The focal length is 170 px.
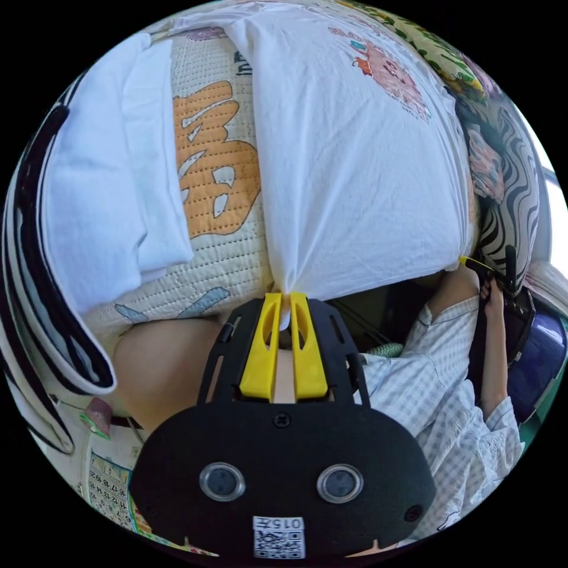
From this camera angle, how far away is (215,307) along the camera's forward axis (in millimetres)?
162

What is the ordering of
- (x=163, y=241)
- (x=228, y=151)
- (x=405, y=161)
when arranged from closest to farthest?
(x=163, y=241) < (x=228, y=151) < (x=405, y=161)

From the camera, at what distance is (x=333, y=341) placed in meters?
0.081

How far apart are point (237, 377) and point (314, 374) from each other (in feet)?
0.110

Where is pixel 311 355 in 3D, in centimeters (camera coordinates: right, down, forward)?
(1.1, 3.1, 7.5)

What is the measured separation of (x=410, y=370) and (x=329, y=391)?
10.37 inches

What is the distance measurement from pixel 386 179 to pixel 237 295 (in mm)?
229

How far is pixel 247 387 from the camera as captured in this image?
61 millimetres

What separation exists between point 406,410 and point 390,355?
145 millimetres

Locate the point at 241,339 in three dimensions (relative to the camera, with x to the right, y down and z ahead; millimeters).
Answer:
(-24, 25, 82)

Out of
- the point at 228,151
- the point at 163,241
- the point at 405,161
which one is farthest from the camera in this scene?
the point at 405,161

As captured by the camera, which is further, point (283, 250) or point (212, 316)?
point (212, 316)

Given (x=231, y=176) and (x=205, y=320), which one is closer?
(x=231, y=176)

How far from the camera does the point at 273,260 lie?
14.4 centimetres

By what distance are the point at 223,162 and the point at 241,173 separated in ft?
0.061

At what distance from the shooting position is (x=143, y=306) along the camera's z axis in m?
0.120

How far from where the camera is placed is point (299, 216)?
5.58 inches

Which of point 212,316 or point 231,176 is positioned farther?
point 212,316

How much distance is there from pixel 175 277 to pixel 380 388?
0.968 ft

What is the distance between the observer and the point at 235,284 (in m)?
0.153

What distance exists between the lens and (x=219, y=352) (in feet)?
0.246

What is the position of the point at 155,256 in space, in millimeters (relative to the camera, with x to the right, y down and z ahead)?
(-68, -17, 69)

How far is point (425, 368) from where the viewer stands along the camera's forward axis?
0.704 feet
